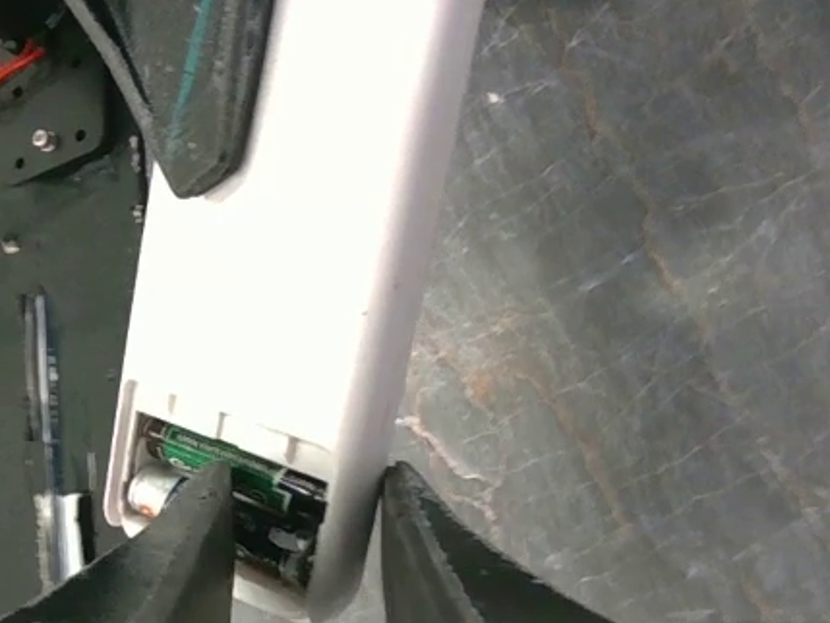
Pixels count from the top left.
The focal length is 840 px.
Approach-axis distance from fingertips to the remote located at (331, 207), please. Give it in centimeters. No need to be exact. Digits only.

2

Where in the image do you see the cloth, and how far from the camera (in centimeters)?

Not in this picture.

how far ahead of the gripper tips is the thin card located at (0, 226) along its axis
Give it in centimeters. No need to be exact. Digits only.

No thin card in this image.

